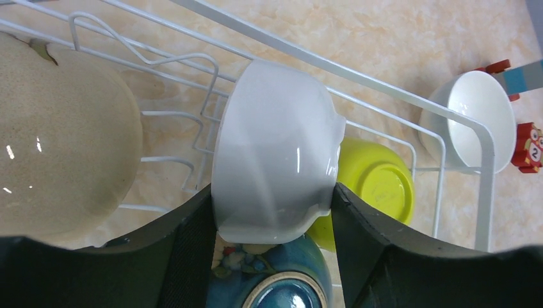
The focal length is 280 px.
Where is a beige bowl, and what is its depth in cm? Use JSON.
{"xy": [70, 124], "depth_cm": 12.1}
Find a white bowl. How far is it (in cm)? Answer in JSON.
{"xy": [282, 131], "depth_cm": 12.6}
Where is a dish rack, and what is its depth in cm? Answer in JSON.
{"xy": [204, 119], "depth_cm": 25.0}
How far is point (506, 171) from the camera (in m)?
0.419
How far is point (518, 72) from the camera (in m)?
0.341
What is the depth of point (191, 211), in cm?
10.2
